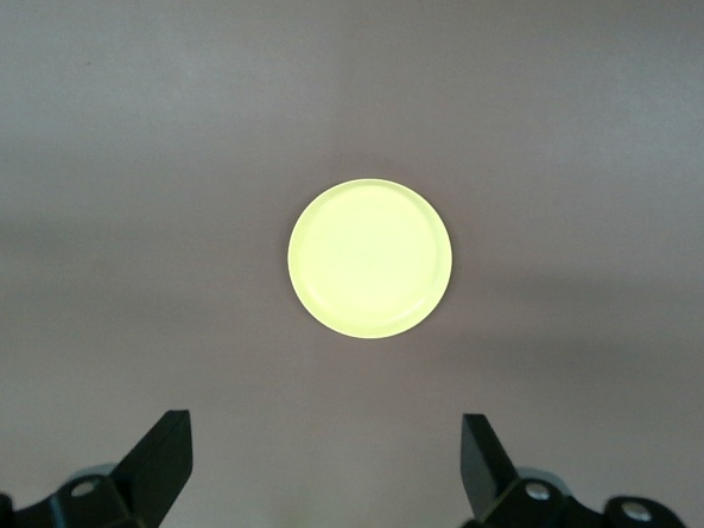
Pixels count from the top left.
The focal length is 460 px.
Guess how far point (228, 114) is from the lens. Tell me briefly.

20.5 inches from the camera.

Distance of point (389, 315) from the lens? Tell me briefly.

21.6 inches or so.

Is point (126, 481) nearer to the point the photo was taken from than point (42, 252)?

yes

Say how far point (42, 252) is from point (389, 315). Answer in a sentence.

It comes to 17.2 inches.

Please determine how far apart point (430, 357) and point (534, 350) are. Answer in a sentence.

It's about 5.0 inches.

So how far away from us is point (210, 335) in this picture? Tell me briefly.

Approximately 22.8 inches.

